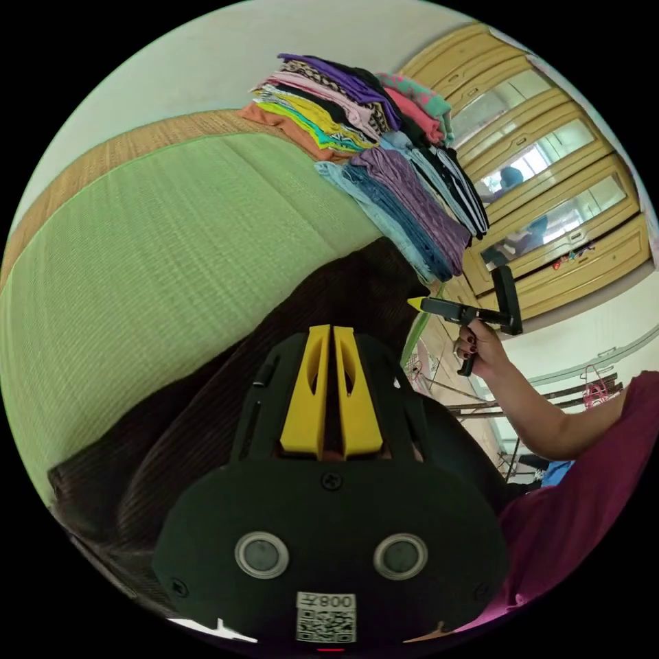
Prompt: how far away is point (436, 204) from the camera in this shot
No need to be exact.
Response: 0.88 meters

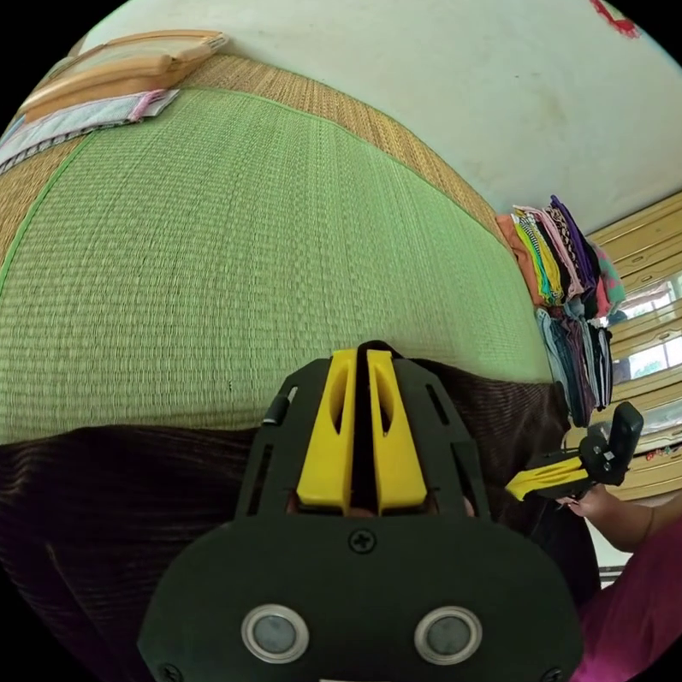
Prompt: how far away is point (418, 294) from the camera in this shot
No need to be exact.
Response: 0.53 meters

